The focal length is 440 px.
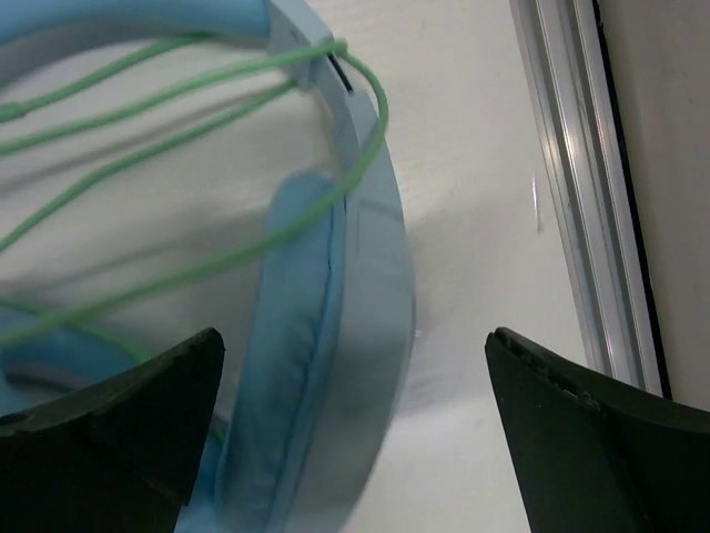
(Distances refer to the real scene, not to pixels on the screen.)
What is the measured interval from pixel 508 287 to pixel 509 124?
7.5cm

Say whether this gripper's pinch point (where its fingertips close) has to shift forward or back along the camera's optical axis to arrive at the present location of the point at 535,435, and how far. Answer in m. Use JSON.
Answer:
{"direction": "back", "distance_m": 0.040}

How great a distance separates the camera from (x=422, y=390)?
21.1 centimetres

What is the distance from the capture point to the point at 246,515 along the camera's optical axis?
0.443 ft

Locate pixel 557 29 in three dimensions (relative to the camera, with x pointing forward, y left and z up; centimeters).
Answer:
(19.5, -8.9, 10.8)

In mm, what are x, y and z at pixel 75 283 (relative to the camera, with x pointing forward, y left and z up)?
(182, 120, -6)

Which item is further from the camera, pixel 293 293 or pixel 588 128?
pixel 588 128

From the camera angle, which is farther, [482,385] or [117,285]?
[482,385]

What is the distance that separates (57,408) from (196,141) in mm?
126

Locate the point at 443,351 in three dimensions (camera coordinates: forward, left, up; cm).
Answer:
(20.9, -4.0, -3.9)

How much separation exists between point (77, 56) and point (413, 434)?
21.8 centimetres

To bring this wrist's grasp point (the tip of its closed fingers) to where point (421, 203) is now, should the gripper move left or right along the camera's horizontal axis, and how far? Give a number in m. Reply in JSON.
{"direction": "right", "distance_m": 0.029}

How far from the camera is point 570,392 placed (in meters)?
0.090

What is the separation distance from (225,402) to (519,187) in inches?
6.57

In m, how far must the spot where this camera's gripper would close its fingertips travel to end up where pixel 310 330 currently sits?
0.022

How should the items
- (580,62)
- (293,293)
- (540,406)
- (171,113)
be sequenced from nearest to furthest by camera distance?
(540,406) → (293,293) → (171,113) → (580,62)

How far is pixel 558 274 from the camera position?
0.211 m

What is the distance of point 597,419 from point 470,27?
0.168 m

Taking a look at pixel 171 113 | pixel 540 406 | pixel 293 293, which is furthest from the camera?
pixel 171 113

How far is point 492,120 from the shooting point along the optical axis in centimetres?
19.3

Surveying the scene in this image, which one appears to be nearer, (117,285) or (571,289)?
(117,285)

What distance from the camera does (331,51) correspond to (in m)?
0.172

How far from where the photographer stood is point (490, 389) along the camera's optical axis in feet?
0.709

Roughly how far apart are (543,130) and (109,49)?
0.185 m

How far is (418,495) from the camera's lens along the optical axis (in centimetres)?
22.1

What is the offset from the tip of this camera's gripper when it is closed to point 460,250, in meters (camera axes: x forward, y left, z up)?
(0.053, -0.048, 0.032)

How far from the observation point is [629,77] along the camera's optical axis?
0.216m
